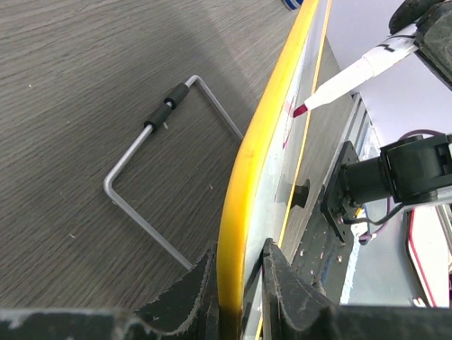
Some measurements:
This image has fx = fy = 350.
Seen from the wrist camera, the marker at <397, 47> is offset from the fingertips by 6.2 centimetres right.
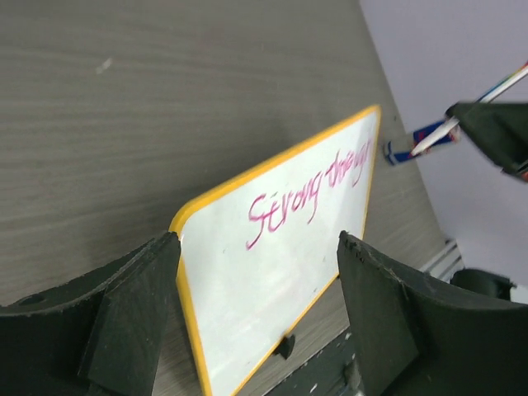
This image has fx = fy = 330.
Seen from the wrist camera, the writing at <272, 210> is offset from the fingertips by 1.0 centimetres right.
